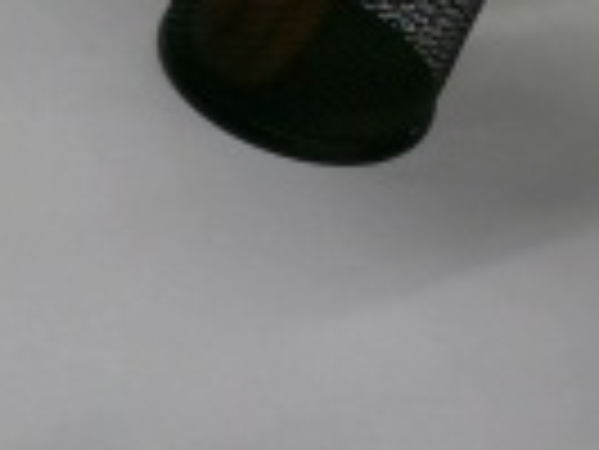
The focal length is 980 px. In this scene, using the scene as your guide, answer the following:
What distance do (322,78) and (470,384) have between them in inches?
3.45

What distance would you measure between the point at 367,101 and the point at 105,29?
0.08 metres

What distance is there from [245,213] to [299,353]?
4.4 cm

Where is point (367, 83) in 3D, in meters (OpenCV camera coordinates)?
(0.018, -0.036, 0.255)

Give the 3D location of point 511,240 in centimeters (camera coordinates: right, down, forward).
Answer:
(5.8, 0.5, 26.5)

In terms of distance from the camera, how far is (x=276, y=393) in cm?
20.4

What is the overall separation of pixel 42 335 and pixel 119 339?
15 millimetres

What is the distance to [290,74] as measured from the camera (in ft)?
0.84

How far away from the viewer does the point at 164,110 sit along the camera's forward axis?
264 mm

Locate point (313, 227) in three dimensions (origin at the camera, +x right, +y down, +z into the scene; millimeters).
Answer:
(4, 1, 246)

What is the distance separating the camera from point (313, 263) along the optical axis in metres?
0.24

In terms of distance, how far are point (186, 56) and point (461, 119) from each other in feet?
0.28

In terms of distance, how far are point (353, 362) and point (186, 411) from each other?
0.04 metres

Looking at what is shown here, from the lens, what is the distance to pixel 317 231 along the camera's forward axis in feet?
0.81

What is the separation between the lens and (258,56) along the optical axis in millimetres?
255

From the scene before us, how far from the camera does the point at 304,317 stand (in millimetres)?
222

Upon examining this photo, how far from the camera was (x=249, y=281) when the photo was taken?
0.740 ft

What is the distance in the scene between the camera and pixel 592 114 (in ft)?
1.07
